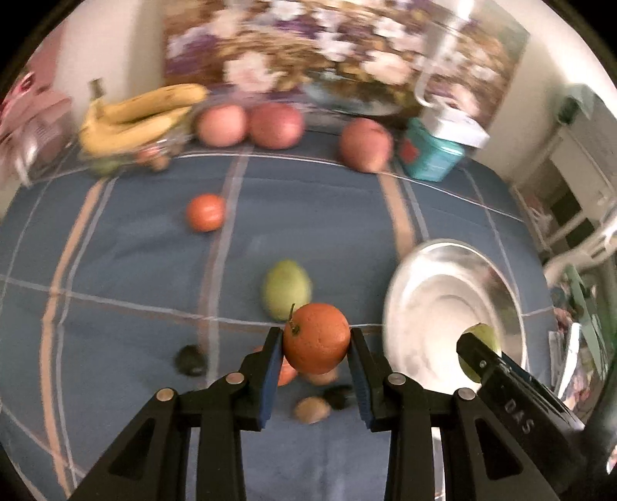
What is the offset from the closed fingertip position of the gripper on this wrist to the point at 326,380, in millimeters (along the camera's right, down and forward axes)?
(12, 53, 45)

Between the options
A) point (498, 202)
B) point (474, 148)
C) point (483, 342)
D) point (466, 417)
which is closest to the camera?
point (466, 417)

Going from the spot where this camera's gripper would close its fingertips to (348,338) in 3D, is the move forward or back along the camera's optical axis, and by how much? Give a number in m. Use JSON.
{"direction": "back", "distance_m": 0.024}

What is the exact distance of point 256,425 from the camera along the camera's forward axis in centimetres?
6.2

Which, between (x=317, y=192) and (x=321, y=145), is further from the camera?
(x=321, y=145)

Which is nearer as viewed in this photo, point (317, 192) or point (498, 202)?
point (317, 192)

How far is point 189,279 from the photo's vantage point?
0.665 ft

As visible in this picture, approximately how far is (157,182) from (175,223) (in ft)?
0.265

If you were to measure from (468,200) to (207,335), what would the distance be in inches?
17.54

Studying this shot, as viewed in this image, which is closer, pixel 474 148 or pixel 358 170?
pixel 358 170

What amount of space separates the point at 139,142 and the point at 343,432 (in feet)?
1.266

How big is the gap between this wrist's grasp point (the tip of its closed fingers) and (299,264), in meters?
0.108

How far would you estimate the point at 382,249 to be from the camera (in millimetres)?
253

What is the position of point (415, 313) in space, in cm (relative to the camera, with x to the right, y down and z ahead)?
(11.1, 4.6, 23.2)

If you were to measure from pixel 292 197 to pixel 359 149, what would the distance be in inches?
4.38

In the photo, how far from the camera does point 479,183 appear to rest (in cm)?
39.0

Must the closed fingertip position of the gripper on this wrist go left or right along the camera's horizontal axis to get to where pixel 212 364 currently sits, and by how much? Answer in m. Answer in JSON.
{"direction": "left", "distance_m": 0.084}

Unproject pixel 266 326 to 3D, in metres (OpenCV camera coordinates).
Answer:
(-0.040, 0.049, 0.200)

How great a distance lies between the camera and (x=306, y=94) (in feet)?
0.924

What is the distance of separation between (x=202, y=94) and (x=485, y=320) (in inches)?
18.31

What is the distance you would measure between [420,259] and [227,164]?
259 millimetres

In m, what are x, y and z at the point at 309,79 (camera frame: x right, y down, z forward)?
(-0.004, -0.278, 0.262)

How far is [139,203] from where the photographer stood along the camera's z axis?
0.223 metres

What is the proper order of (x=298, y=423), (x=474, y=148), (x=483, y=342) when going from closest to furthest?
(x=483, y=342), (x=298, y=423), (x=474, y=148)

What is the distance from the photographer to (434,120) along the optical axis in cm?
24.5

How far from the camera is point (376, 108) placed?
300mm

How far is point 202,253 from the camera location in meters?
0.216
